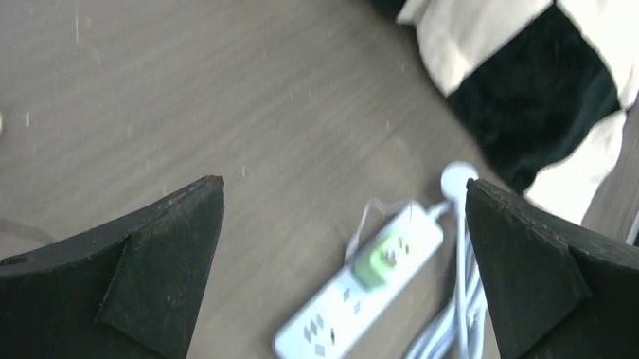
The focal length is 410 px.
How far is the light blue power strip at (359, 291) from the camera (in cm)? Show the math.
True size ~ 4.5 cm
Edge pixels: (340, 272), (381, 313)
Size in pixels = sqrt((381 - 340)**2 + (313 - 272)**2) = 58 px
Depth = focal length * true size / size in pixels = 410 * 4.5 / 58 = 31.8 cm
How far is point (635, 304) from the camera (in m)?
0.062
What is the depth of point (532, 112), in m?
0.436
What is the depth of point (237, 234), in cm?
34.4
